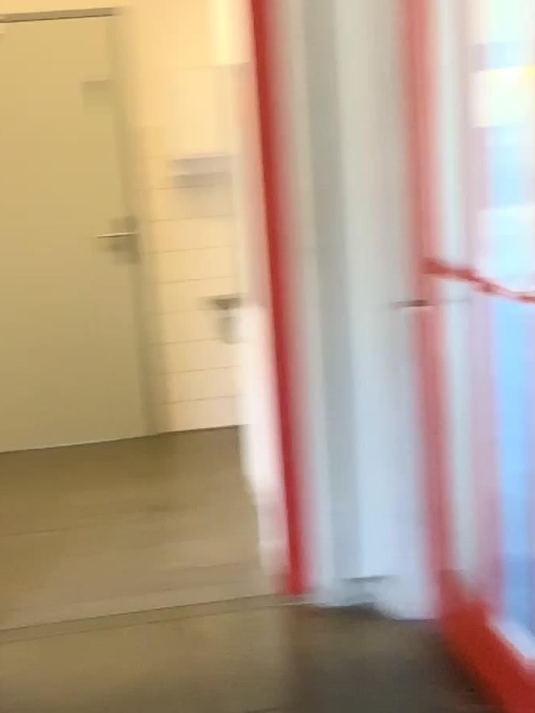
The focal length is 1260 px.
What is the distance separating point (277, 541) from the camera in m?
4.09

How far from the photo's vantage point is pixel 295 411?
3.90m

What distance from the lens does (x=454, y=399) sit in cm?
345

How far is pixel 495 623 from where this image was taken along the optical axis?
3.20 m

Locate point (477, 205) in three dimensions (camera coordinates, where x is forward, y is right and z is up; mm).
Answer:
(3208, 532, 383)

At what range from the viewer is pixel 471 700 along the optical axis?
3243 mm

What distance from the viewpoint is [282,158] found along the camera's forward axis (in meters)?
3.76

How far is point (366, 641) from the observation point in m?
3.68

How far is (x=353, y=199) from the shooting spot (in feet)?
12.2

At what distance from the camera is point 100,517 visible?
496 cm
